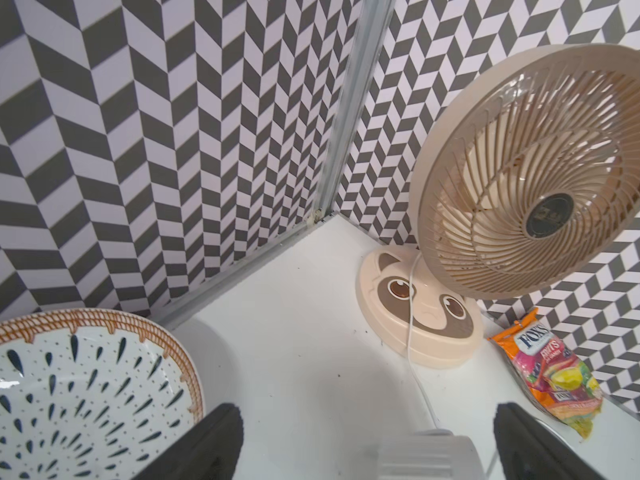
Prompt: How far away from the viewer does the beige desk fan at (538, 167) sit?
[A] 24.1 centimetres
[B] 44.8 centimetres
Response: A

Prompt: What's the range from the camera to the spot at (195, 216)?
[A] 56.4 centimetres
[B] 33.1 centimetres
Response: B

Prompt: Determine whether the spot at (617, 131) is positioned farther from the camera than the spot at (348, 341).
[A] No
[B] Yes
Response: A

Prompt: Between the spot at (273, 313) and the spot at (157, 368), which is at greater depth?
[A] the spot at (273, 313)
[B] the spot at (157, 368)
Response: A

